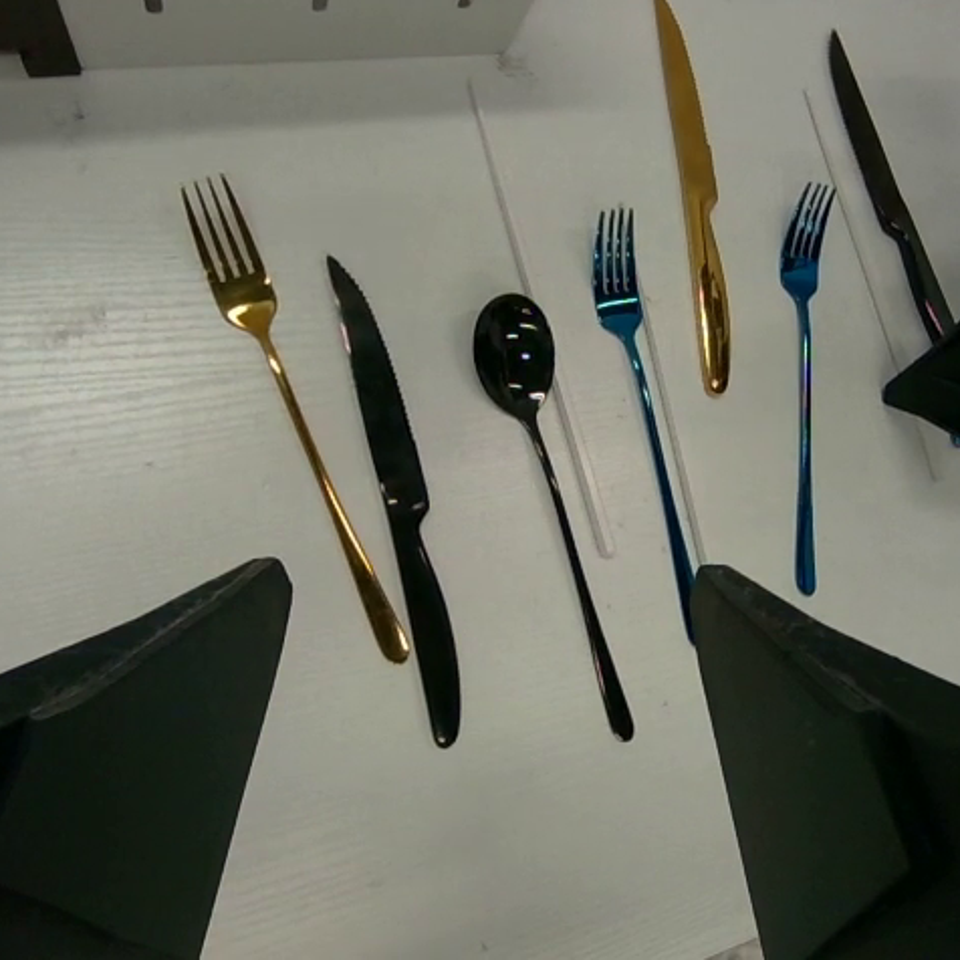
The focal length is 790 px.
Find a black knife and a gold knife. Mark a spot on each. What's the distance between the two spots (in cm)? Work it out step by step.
Black knife: at (394, 450), depth ≈ 33.9 cm
Gold knife: at (680, 87), depth ≈ 40.4 cm
Offset across the image ≈ 23.5 cm
Depth offset = 40.4 - 33.9 = 6.5 cm
Total distance = sqrt(offset across the image^2 + depth offset^2) = sqrt(23.5^2 + 6.5^2) = 24.4 cm
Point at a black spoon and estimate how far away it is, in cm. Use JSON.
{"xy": [511, 335], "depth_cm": 33.9}
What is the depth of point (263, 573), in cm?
14.0
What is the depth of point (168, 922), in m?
0.102
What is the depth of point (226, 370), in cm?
32.3
